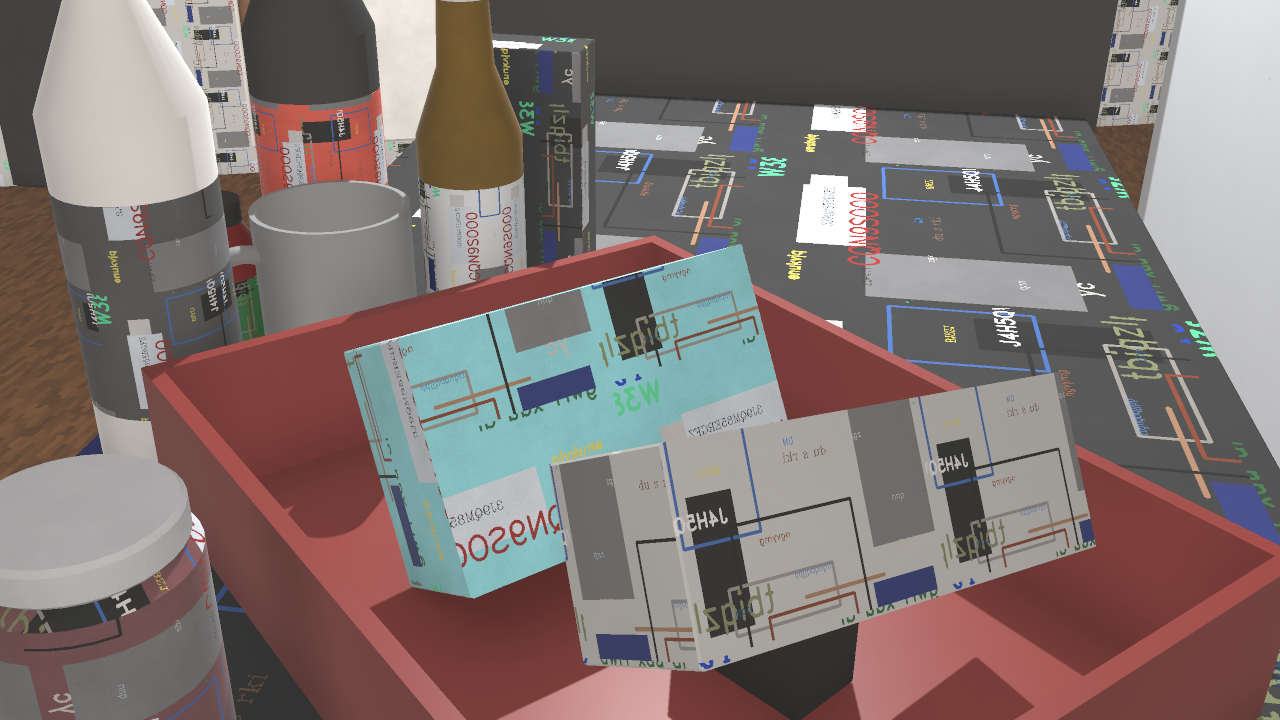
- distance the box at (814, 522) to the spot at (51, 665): 24.4 cm
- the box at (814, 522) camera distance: 40.8 cm
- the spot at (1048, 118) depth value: 125.9 cm
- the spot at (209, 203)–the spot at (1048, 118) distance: 90.7 cm
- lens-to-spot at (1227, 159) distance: 102.9 cm
